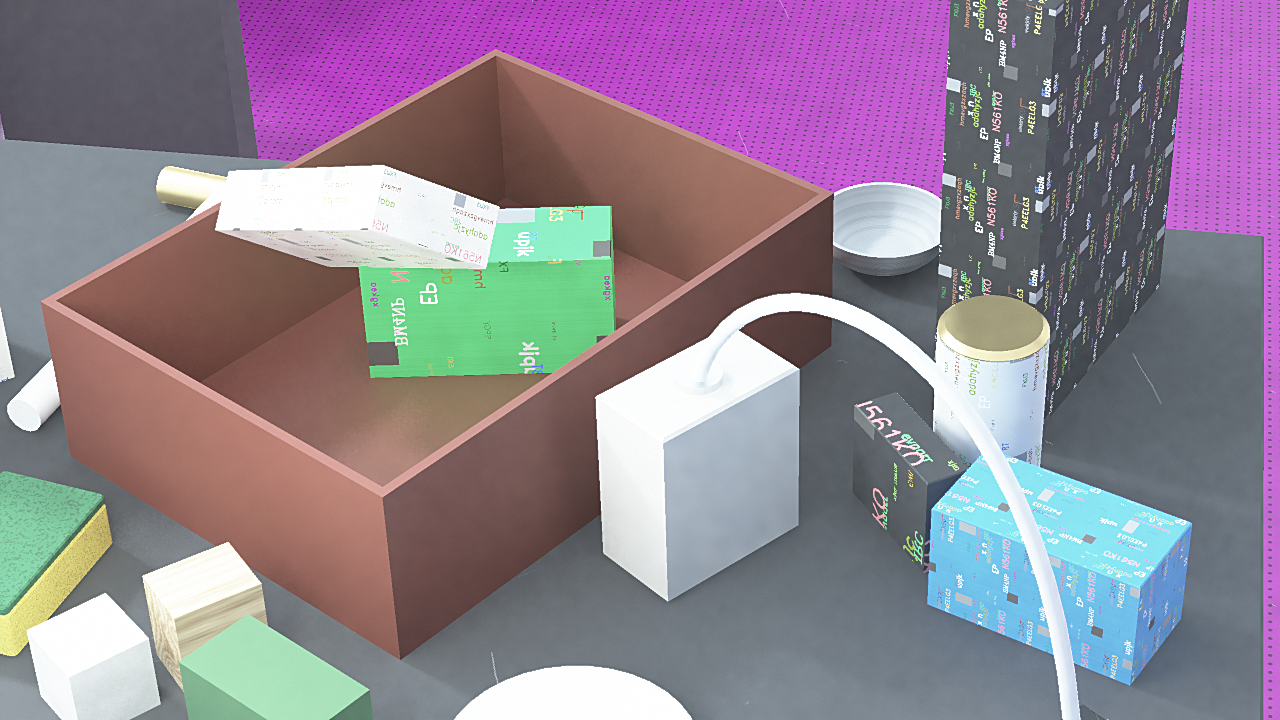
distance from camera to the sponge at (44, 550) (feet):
5.1
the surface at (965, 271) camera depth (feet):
5.3
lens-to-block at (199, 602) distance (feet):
4.9
